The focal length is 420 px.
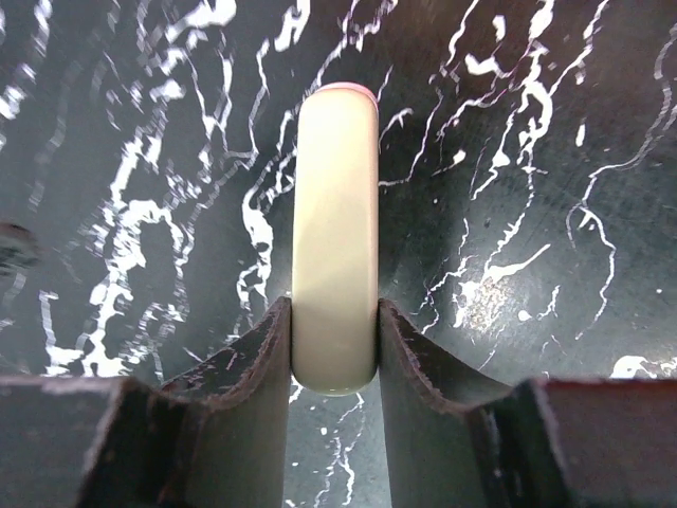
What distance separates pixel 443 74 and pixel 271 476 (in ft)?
0.676

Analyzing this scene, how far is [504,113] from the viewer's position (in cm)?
21.4

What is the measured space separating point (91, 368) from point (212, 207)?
147 mm

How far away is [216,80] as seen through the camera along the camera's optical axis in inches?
9.87

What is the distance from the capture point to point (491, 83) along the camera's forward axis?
21.4 centimetres

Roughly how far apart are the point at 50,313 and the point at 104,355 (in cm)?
5.3

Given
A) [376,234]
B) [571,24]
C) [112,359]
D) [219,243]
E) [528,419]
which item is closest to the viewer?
[528,419]

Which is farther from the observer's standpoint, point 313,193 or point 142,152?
point 142,152

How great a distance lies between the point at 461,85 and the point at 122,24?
8.59 inches

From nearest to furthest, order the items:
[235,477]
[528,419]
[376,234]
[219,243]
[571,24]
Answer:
[528,419] → [235,477] → [376,234] → [571,24] → [219,243]

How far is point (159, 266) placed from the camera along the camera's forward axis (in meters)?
0.268

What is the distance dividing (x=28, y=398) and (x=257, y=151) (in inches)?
8.98

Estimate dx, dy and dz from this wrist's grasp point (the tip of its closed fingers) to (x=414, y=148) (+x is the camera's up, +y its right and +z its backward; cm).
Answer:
(7.9, 4.1, -7.7)

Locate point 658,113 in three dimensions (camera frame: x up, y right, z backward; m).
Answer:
(0.070, 0.152, -0.197)

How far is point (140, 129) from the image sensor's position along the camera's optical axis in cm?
26.6

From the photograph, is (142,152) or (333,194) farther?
(142,152)

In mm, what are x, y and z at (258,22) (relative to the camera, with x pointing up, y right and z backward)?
(139, -50, -242)

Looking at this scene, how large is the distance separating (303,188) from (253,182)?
12.1cm

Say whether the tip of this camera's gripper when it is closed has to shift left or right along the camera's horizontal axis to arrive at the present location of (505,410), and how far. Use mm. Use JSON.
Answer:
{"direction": "right", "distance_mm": 18}

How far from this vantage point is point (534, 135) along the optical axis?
21.1 centimetres

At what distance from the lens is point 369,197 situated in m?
0.136

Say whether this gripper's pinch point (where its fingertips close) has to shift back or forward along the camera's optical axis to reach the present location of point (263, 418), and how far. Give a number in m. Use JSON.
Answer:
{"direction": "back", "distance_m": 0.062}

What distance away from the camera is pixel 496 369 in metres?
0.223

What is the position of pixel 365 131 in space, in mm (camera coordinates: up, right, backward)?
(43, 8, -139)

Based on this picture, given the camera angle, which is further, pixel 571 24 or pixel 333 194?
pixel 571 24

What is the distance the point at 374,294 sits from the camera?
0.434ft

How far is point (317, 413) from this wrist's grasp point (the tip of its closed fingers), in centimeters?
12.5
